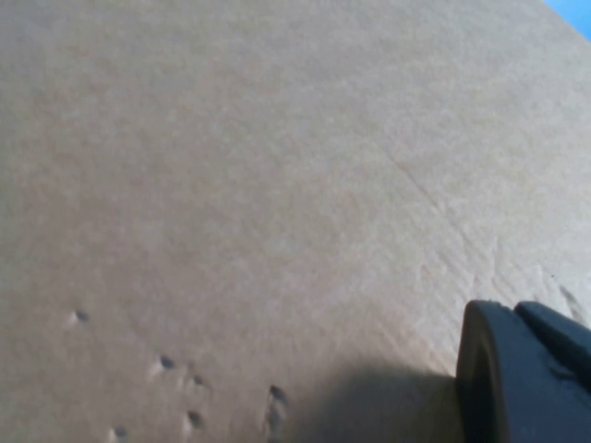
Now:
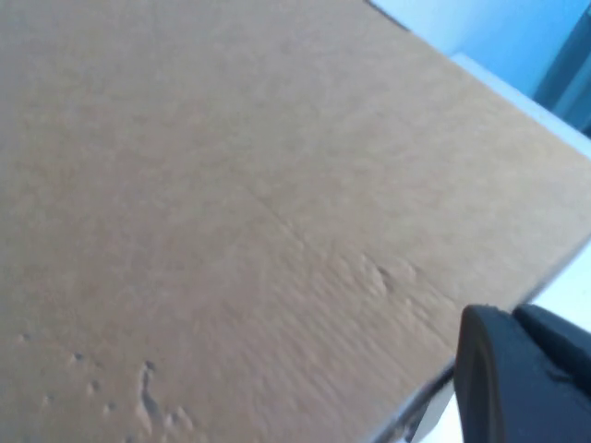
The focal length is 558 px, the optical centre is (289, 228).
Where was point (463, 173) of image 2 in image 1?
out of view
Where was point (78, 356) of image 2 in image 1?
[166, 363]
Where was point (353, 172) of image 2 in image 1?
[506, 150]
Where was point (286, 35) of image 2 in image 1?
out of view
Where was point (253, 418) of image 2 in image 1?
out of view
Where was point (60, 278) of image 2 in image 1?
[137, 230]
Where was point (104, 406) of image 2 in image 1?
out of view
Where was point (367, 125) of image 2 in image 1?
[513, 96]
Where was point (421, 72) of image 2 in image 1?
[559, 48]
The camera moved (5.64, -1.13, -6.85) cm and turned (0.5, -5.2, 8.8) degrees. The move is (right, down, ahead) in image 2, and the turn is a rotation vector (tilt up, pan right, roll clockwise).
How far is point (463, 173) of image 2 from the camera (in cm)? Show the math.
In image 1: out of view, so can't triangulate
Estimated depth ≈ 26.4 cm
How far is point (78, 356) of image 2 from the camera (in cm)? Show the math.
In image 1: (166, 363)
Lens distortion: small
Without the rotation = (166, 363) rotated by (-0.5, 5.2, -8.8) degrees = (240, 379)
Shift in x = 240 − 78 = 162 px
Pixels from centre = 240 − 289 = -49 px
Depth = (focal length × move right − pixels from centre × move ahead) ÷ shift = (558 × 5.64 − (-49) × (-6.85)) ÷ 162 = (3147.12 − 335.65) ÷ 162 = 2811.47 ÷ 162 = 17.4 cm
